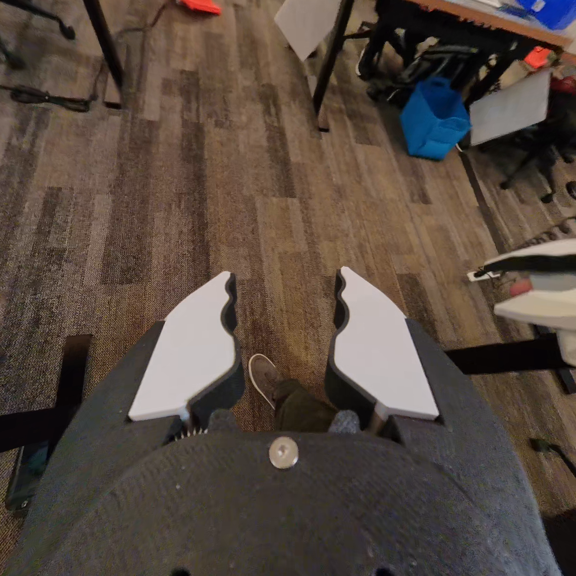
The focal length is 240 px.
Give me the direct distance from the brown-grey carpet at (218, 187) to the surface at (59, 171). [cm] 72 centimetres
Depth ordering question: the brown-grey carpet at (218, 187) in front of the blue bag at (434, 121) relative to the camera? yes
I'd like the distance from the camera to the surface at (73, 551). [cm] 4 centimetres
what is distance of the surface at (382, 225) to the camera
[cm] 148 centimetres
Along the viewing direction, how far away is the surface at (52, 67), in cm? 135 centimetres
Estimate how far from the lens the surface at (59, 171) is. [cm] 114 centimetres
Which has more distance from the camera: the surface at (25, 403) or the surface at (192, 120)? the surface at (192, 120)
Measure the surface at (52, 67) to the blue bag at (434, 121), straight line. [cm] 228 centimetres
